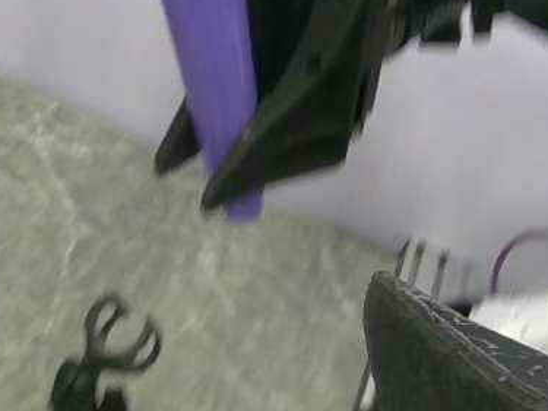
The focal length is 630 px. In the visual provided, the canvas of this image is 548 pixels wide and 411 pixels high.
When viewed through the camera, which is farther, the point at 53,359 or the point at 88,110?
the point at 88,110

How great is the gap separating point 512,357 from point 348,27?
20.2 centimetres

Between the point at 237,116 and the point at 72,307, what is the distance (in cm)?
37.3

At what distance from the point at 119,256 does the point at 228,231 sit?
5.41 inches

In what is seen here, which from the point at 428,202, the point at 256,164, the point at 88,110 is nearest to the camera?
the point at 256,164

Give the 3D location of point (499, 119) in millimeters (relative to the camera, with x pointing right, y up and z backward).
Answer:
(235, 91, -694)

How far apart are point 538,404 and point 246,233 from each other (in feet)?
2.168

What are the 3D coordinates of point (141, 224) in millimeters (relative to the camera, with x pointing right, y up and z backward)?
(-149, -21, -694)

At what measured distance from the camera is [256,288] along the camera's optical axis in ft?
2.216

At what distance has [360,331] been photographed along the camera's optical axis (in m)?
0.675

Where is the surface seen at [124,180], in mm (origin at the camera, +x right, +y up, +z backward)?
(-180, 30, -743)

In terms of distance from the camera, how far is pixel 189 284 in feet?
2.135

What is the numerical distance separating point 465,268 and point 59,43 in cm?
59.7

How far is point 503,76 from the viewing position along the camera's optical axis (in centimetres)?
66.8

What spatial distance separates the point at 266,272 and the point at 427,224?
220 millimetres

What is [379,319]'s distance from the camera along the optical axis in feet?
0.458

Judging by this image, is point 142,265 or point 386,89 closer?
point 142,265

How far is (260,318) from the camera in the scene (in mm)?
646

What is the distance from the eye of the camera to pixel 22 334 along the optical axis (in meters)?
0.543

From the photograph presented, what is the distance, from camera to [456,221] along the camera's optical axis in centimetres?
77.5

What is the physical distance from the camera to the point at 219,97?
0.272m

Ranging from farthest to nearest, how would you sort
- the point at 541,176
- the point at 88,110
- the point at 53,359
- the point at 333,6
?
the point at 88,110 > the point at 541,176 > the point at 53,359 > the point at 333,6

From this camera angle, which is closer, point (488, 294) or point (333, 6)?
point (333, 6)
